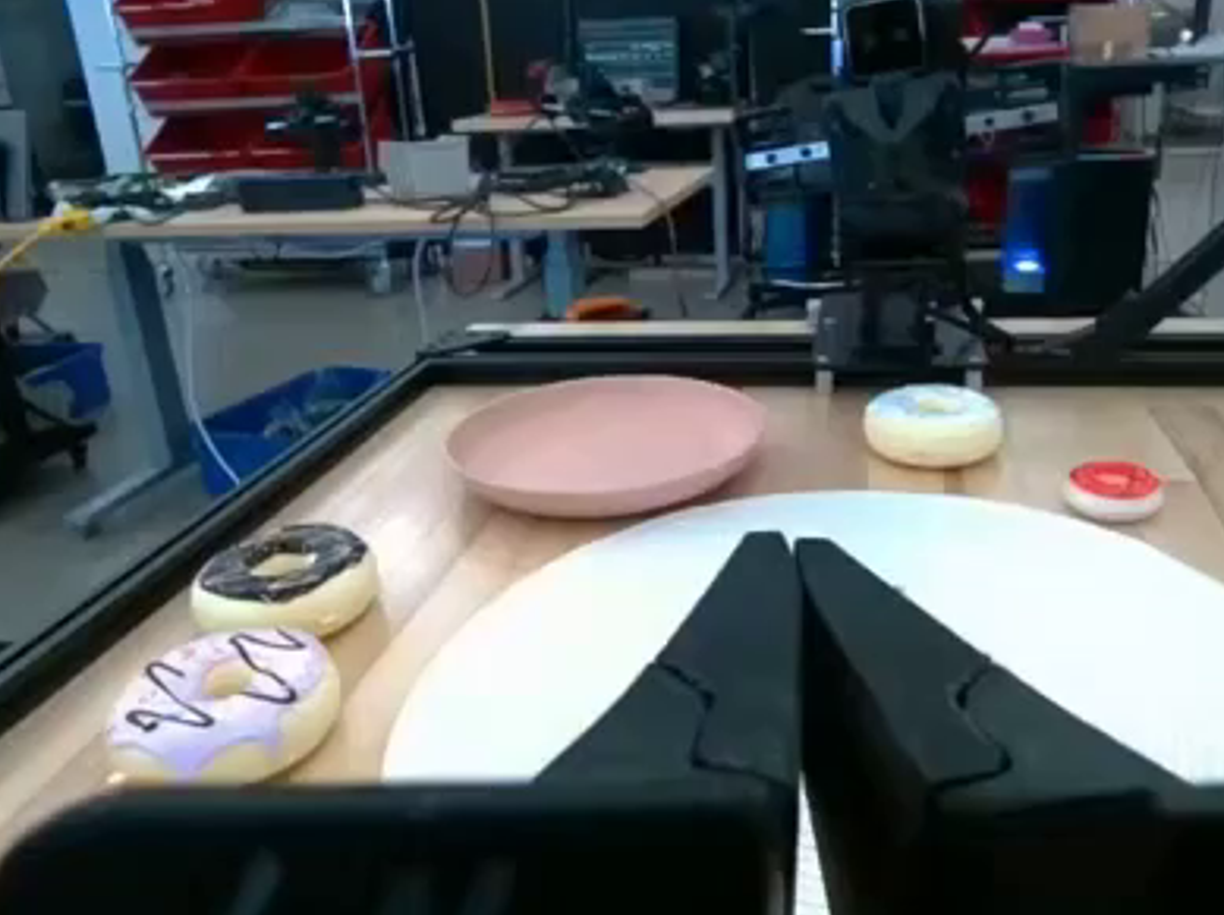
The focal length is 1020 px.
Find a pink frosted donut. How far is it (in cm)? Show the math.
Position in the image: (228, 709)
Opposite edges: (114, 705), (338, 705)
Apparent size = 338 − 114 = 224 px
Actual size ≈ 7.9 cm
Depth = focal length × actual size ÷ apparent size = 1020 × 7.9 ÷ 224 = 36.0 cm
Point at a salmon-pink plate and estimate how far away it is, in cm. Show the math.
Position in the image: (589, 448)
Opposite edges: (448, 455), (759, 439)
Apparent size = √((759 − 448)² + (455 − 439)²) = 311 px
Actual size ≈ 18.9 cm
Depth = focal length × actual size ÷ apparent size = 1020 × 18.9 ÷ 311 = 62.0 cm
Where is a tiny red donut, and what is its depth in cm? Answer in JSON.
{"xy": [1109, 479], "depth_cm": 55.6}
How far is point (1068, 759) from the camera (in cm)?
6.1
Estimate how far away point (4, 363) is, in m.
2.736
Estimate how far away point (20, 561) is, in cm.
244.3
